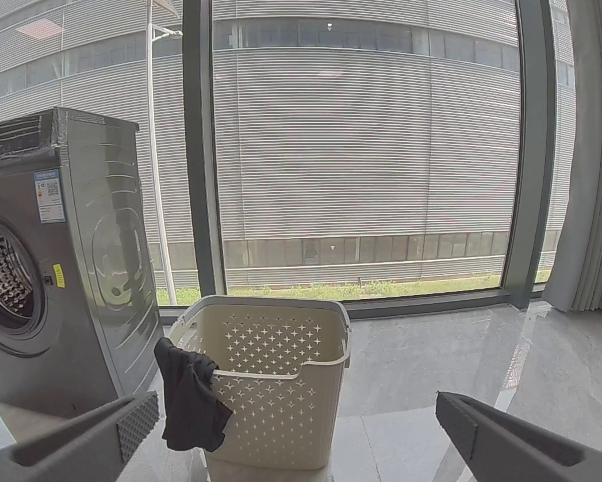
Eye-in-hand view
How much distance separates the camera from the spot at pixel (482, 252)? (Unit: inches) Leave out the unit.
53.7
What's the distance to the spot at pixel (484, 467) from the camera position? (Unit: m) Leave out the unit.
0.068
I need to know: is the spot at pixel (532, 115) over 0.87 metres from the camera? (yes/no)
Yes
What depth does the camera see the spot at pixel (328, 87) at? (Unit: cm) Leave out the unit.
107.8
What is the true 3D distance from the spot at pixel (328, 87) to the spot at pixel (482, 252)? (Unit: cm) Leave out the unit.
106.9
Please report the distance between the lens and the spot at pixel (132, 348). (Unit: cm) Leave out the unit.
76.1
